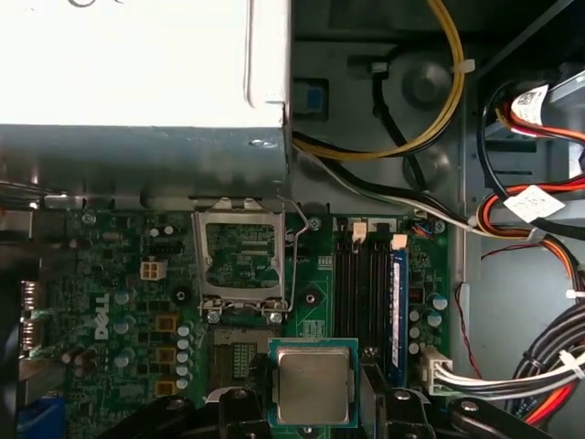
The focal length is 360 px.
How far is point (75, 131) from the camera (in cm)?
7.6
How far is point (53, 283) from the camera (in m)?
0.212
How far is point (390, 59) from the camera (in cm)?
22.3
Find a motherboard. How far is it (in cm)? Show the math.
Pixel: (122, 317)
Opposite edges: (32, 324), (447, 324)
Span in the image = 447 - 32 = 415 px
Actual span ~ 23.9 cm
Depth = focal length * actual span / span in the image = 360 * 23.9 / 415 = 20.7 cm
